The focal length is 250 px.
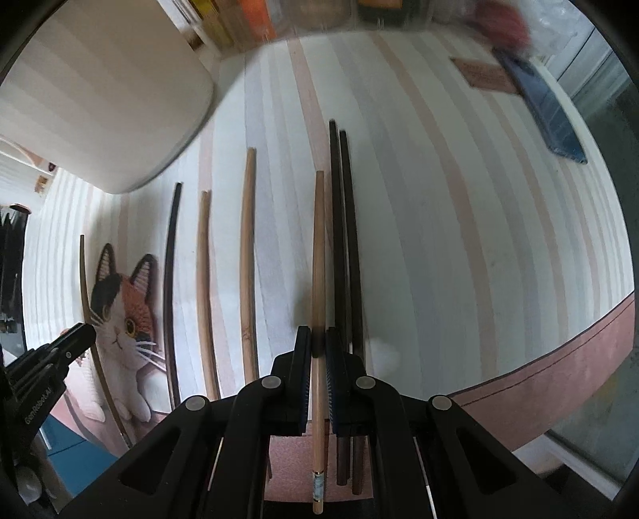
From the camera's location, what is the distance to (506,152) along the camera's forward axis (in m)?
0.13

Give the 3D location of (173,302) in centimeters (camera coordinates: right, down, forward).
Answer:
(-10.2, 2.2, 15.0)

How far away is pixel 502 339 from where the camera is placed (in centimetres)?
12.2

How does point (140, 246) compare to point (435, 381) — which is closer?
point (435, 381)

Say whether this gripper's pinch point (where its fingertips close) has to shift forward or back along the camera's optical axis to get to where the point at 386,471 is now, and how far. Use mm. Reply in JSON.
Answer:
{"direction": "back", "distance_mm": 87}

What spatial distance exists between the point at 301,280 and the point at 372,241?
46 mm

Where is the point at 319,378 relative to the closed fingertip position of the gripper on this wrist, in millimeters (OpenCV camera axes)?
(-1, 24, 2)

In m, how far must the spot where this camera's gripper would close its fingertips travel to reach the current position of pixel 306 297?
0.03

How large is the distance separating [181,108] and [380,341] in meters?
0.21

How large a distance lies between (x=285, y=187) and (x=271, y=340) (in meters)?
0.09

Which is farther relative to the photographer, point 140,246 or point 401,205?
point 140,246

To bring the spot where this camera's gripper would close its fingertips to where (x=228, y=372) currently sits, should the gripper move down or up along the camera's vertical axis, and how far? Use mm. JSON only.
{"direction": "down", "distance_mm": 28}

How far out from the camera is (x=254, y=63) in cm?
16.7

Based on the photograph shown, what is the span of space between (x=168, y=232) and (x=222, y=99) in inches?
4.93

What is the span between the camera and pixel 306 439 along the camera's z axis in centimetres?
13.1

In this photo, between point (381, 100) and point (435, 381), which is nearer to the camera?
point (435, 381)

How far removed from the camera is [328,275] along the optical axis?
0.14m

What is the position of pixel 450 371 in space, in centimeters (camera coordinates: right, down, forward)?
(7.9, 6.1, 12.5)

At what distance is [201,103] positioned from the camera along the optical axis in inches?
5.84

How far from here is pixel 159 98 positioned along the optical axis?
11.1 centimetres

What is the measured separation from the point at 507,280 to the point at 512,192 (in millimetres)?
65

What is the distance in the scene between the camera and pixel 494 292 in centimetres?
12.6

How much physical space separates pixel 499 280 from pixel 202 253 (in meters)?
0.19

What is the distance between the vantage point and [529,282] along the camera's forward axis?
0.403ft

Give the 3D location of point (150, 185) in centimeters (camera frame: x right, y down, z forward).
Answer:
(-14.3, -7.3, 16.4)
